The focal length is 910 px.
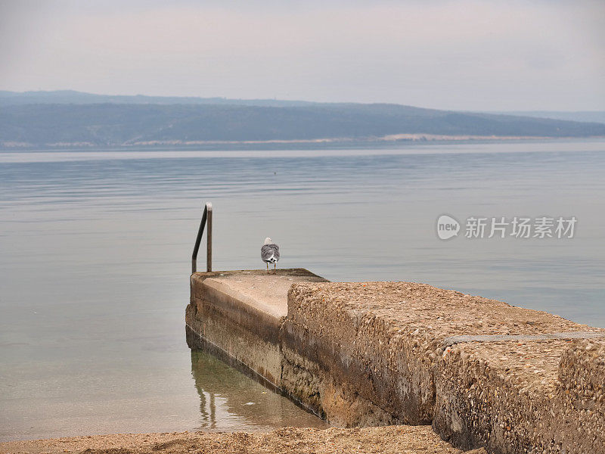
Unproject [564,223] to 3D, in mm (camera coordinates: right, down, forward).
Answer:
(8395, -109, 29062)

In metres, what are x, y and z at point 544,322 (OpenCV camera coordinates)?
(1.77, 0.70, 6.65)

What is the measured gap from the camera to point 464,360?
5.32 meters

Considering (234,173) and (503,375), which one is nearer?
(503,375)

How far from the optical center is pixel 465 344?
5578 mm

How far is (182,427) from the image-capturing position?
28.8ft

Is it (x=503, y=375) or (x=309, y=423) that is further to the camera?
(x=309, y=423)

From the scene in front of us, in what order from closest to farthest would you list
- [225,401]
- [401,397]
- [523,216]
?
[401,397] < [225,401] < [523,216]

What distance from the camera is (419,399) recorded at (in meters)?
5.88

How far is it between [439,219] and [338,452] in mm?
25017

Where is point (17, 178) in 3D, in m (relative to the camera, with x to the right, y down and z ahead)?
(-19.88, -3.34, 63.16)

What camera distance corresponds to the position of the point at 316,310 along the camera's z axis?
305 inches

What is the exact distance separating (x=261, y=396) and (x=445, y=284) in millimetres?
8923

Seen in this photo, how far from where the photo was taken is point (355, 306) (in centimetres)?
714

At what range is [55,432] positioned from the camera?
8555 mm

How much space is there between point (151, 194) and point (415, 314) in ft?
125

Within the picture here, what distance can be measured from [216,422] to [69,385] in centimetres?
243

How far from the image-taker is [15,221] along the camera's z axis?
30516 millimetres

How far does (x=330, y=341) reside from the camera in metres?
7.48

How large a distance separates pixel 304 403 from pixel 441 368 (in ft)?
10.1

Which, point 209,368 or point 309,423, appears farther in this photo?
point 209,368

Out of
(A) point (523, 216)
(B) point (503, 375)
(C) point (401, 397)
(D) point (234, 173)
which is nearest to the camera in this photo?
(B) point (503, 375)

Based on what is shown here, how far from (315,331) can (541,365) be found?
2.99 meters
